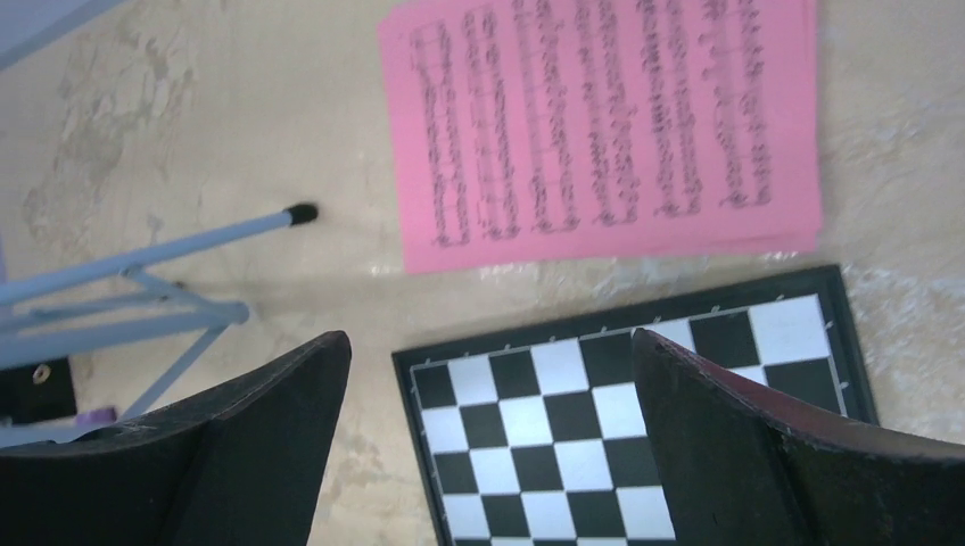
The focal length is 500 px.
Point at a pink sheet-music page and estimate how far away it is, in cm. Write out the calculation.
Pixel: (604, 118)
Opposite edges: (393, 137), (815, 114)
Apparent size = √((815 - 393)² + (137 - 114)²) = 423 px
Real size ≈ 30.1 cm
Depth = focal length × real size / apparent size = 500 × 30.1 / 423 = 35.6 cm
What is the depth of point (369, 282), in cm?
43.8
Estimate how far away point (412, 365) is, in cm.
40.3
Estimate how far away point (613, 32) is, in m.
0.334
